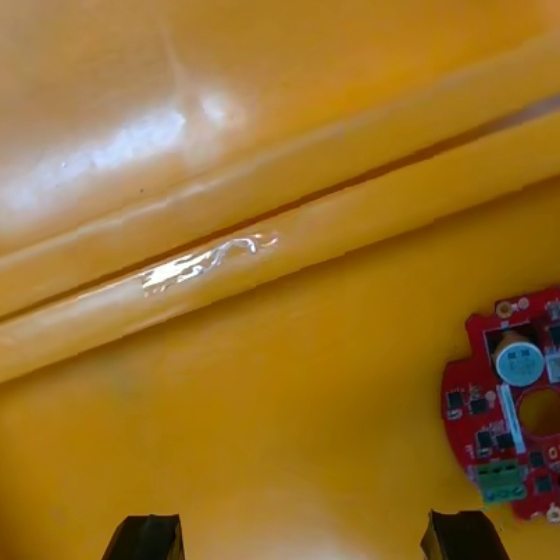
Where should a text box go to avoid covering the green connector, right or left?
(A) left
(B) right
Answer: A
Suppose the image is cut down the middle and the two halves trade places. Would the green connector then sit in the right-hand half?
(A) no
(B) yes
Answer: A
